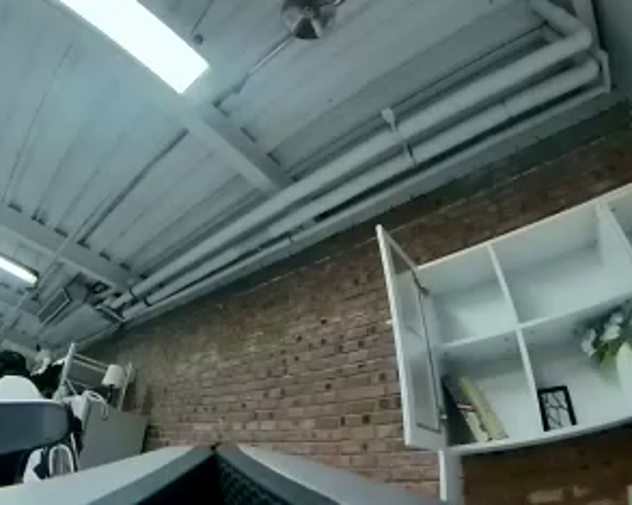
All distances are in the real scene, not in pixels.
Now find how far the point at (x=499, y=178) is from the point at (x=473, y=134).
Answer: ~0.9 feet
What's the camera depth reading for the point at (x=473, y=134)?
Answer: ~4.9 feet
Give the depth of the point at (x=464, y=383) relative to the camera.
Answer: ~3.4 feet
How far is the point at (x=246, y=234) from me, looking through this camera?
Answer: ~6.8 feet
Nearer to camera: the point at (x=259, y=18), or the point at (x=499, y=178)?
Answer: the point at (x=259, y=18)
